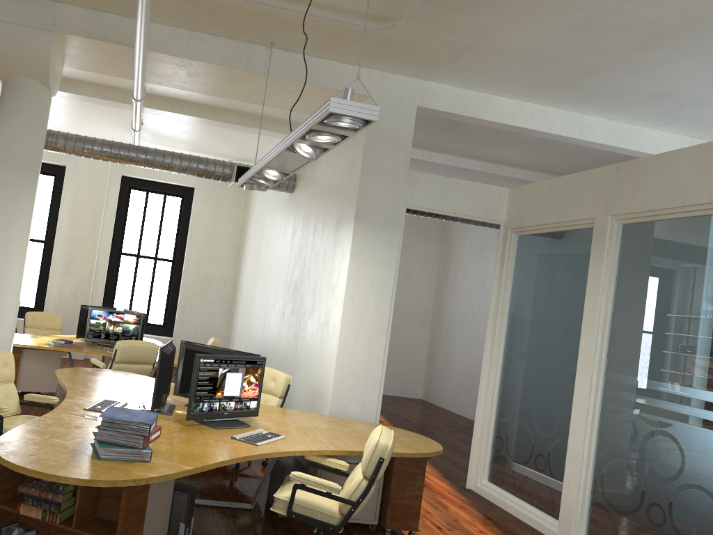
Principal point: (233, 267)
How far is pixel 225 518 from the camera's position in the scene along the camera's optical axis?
4935mm

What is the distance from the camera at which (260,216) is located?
11862 millimetres

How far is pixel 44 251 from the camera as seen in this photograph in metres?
13.1

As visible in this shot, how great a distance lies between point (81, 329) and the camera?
30.6ft

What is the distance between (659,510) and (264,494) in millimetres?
3107

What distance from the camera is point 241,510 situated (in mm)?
5160

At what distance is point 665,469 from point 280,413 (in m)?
3.03

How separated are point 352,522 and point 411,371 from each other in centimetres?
941

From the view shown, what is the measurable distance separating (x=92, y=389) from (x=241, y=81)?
12.1 feet

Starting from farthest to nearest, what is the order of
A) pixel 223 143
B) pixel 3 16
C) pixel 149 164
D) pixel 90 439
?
pixel 223 143 → pixel 149 164 → pixel 3 16 → pixel 90 439

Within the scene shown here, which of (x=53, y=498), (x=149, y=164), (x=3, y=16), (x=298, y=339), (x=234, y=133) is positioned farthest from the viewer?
(x=234, y=133)

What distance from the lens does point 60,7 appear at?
6220mm

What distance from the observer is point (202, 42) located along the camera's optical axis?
6458 millimetres

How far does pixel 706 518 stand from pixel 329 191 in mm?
4837

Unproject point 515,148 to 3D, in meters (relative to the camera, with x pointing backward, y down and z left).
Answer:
(-8.90, -1.72, -4.07)

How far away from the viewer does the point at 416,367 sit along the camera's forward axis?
14171 mm

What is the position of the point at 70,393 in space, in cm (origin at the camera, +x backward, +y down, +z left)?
(-532, 108, 140)

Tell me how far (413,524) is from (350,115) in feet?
11.2

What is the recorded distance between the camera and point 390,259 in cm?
677

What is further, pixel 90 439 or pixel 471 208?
pixel 471 208

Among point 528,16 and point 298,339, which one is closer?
point 528,16

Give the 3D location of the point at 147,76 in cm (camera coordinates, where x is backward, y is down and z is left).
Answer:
(-719, -222, 100)

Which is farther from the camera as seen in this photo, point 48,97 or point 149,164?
point 149,164
